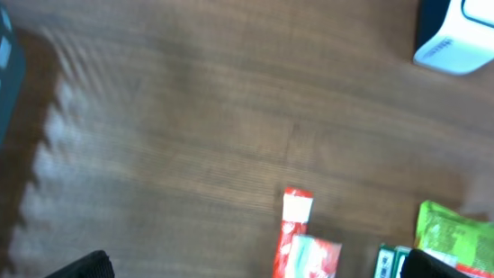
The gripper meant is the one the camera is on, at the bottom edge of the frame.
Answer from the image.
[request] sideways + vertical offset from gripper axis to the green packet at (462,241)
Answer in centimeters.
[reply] You'd move 22.7 cm to the right and 14.7 cm down.
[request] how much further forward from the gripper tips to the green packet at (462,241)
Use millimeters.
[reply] About 180 mm.
